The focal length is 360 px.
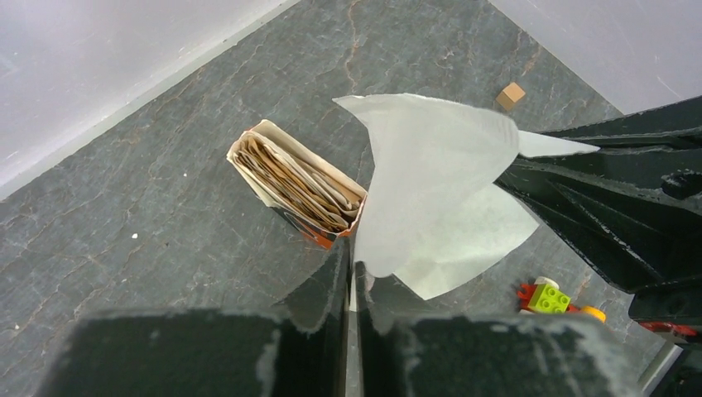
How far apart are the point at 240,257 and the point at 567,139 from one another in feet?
1.319

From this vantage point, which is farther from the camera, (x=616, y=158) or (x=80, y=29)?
(x=80, y=29)

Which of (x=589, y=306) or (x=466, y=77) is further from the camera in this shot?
(x=466, y=77)

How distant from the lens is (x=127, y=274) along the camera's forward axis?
0.436 meters

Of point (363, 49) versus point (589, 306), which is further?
point (363, 49)

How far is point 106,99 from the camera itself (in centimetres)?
48.2

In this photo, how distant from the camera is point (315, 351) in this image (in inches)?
1.78

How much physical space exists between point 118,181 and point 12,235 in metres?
0.136

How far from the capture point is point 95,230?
44.8 cm

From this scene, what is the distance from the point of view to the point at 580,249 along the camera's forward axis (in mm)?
145

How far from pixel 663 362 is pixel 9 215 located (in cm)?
83.7

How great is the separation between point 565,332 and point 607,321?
0.533 meters

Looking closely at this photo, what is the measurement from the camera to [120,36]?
43.7 centimetres

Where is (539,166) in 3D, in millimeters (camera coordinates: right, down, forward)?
(67, -12, 131)

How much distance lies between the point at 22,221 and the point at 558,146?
59.0cm

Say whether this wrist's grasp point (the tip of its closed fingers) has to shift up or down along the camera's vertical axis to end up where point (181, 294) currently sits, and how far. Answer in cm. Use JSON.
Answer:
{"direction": "down", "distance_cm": 9.6}

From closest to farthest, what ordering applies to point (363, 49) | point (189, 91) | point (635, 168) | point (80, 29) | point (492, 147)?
point (635, 168), point (492, 147), point (80, 29), point (189, 91), point (363, 49)

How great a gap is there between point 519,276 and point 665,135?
0.396 metres

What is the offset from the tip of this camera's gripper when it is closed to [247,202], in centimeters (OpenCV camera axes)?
(-14.1, -1.5, 31.9)

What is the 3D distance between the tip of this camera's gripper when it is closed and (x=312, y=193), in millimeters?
222

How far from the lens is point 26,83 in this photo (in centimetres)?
40.3

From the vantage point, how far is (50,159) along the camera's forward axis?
1.535ft

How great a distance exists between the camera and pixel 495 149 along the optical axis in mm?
140

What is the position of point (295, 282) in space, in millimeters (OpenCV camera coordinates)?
(-76, 103, 444)

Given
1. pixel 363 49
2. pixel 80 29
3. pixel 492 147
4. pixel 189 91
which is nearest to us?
pixel 492 147

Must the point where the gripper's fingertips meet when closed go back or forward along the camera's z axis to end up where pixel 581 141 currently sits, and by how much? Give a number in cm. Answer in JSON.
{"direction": "back", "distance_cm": 2.8}

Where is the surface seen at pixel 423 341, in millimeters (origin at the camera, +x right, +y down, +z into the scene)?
(6, 13, 32)
